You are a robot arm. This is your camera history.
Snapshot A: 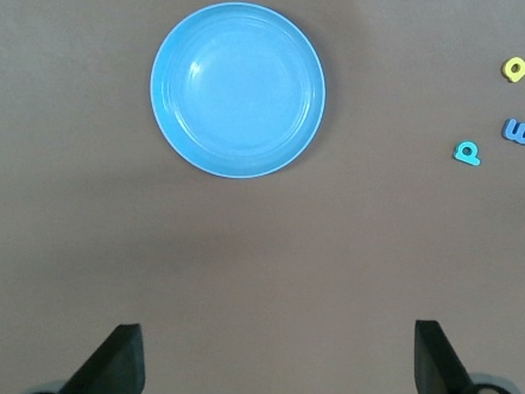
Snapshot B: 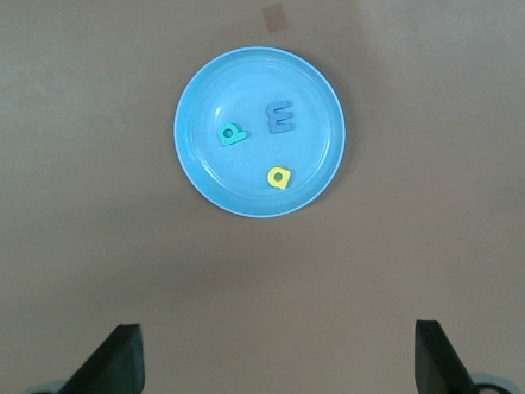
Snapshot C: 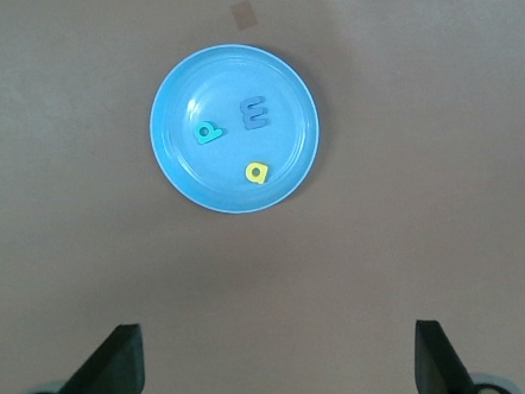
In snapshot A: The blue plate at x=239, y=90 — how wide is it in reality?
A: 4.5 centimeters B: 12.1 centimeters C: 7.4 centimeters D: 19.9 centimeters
D
